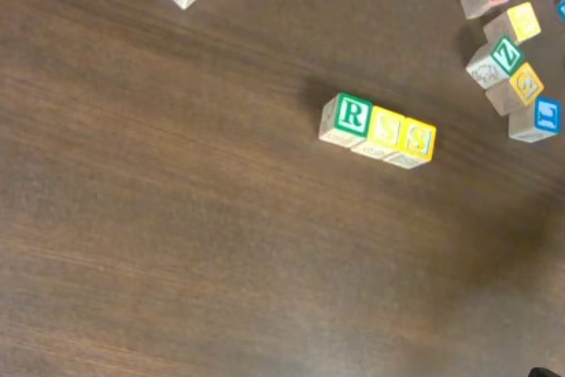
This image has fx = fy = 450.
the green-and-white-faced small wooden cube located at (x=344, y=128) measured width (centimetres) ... 3.8
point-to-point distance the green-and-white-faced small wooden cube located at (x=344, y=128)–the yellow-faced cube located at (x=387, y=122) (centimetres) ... 3.8
